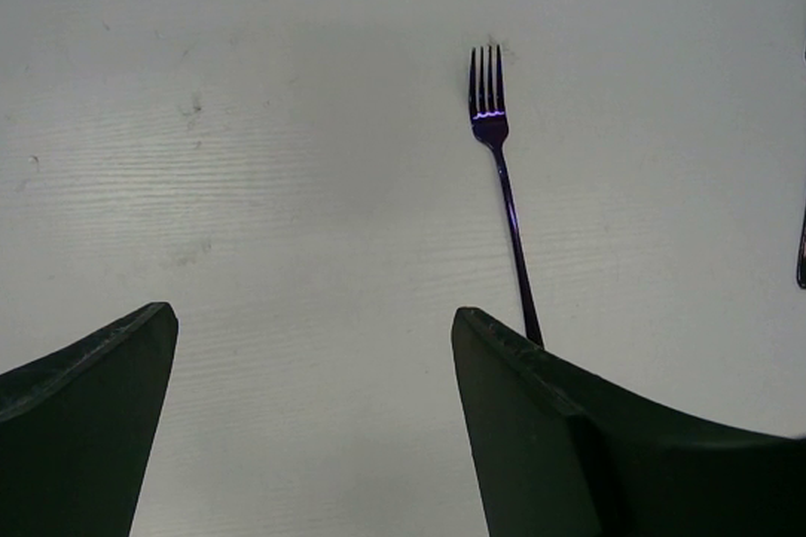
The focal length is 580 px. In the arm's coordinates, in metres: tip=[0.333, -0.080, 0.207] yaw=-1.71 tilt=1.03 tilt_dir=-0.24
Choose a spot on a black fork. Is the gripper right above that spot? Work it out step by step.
Black fork: pixel (487, 101)
Going straight down, the gripper lands at: (274, 327)
Error right in the image ≈ 0.128 m
Error up in the image ≈ 0.139 m
Image right, in the arm's axes = (cos(yaw), sin(yaw)) = (cos(-1.71), sin(-1.71)) = (-0.139, -0.990)
Image up, in the arm's axes = (-sin(yaw), cos(yaw)) = (0.990, -0.139)
Move = error right × image right + error up × image up = 0.128 × (-0.139, -0.990) + 0.139 × (0.990, -0.139) = (0.120, -0.146) m
New position = tip + move = (0.333, -0.080) + (0.120, -0.146) = (0.453, -0.226) m
Distance to move = √(0.120² + (-0.146)²) = 0.189 m
Lined up (within 0.02 m)? 0.189 ≥ 0.02, so no
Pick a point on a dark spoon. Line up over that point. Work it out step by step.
Dark spoon: pixel (805, 265)
Going straight down, the gripper lands at: (274, 327)
Error right in the image ≈ 0.350 m
Error up in the image ≈ 0.042 m
Image right, in the arm's axes = (cos(yaw), sin(yaw)) = (cos(-1.71), sin(-1.71)) = (-0.139, -0.990)
Image up, in the arm's axes = (-sin(yaw), cos(yaw)) = (0.990, -0.139)
Move = error right × image right + error up × image up = 0.350 × (-0.139, -0.990) + 0.042 × (0.990, -0.139) = (-0.007, -0.352) m
New position = tip + move = (0.333, -0.080) + (-0.007, -0.352) = (0.326, -0.432) m
Distance to move = √((-0.007)² + (-0.352)²) = 0.352 m
Already lined up (within 0.02 m)? 0.352 ≥ 0.02, so no
